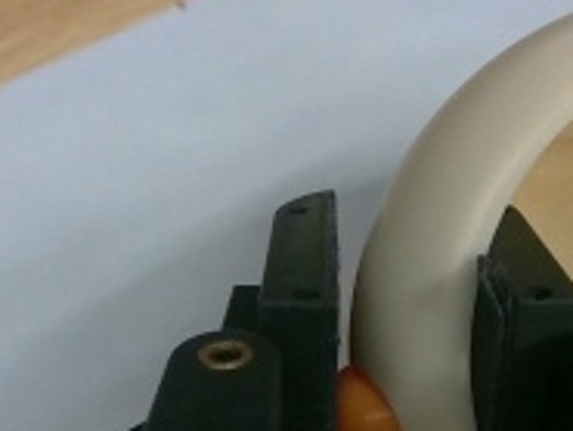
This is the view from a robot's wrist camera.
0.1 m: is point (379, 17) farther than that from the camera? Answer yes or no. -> Yes
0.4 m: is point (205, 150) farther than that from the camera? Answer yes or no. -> No
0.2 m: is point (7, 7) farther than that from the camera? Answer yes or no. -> Yes
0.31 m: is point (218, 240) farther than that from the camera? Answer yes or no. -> No
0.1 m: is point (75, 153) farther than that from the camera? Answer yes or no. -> Yes
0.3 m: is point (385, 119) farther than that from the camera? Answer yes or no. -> No
